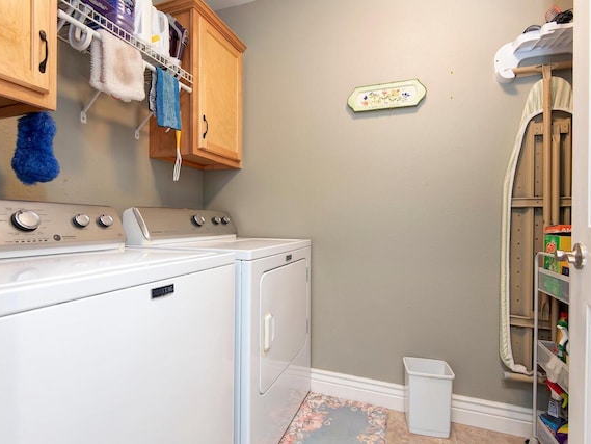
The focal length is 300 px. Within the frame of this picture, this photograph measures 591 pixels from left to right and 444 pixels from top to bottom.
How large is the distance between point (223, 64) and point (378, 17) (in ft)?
3.25

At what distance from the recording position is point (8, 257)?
3.06ft

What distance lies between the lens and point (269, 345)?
1.36 m

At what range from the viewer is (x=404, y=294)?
5.79ft

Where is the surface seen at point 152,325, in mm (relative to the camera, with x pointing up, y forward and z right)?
(-273, 802, -376)

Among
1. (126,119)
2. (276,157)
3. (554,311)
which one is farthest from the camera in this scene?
(276,157)

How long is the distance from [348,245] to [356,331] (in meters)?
0.54

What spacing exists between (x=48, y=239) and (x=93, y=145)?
0.66m

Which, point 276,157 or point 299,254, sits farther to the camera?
point 276,157

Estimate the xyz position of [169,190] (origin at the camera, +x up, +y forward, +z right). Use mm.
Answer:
(200, 1951, -803)

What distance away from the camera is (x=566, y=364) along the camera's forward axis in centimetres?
113

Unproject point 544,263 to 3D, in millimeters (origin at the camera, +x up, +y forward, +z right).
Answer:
(-185, 1292, 1107)

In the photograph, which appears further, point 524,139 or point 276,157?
point 276,157

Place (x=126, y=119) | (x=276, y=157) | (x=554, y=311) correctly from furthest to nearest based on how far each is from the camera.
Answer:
(x=276, y=157) > (x=126, y=119) > (x=554, y=311)

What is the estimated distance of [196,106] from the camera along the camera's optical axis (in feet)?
5.49

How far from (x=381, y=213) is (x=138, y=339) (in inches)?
56.5

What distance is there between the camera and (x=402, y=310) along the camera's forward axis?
5.80 feet

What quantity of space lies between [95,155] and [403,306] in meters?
1.85

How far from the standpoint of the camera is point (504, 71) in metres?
1.53

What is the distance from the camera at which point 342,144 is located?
1.90m

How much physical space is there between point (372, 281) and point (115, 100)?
1.74 m

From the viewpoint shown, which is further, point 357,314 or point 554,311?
point 357,314

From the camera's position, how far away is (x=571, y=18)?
1306mm
